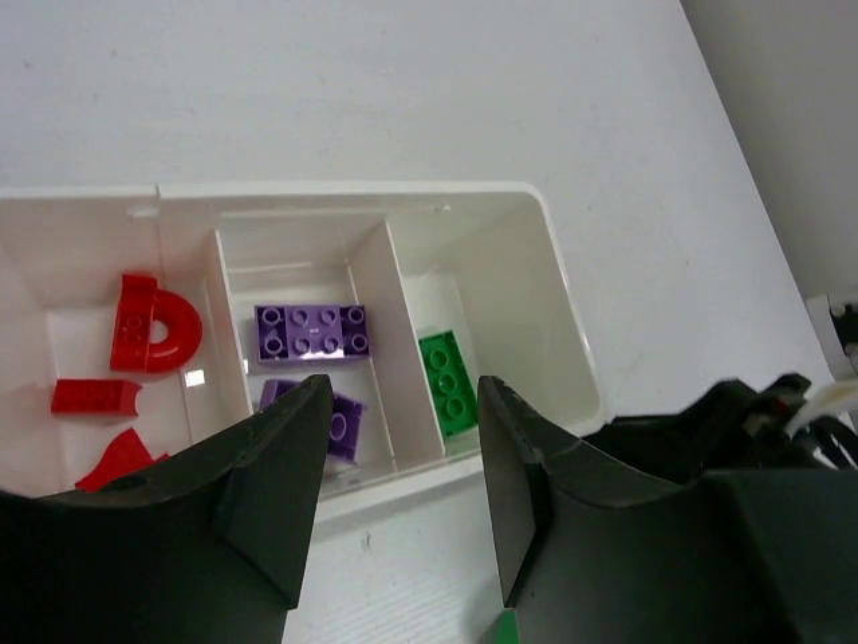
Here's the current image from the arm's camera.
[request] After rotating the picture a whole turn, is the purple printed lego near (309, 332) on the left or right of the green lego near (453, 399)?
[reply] left
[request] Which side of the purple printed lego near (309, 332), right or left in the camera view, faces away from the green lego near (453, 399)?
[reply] left
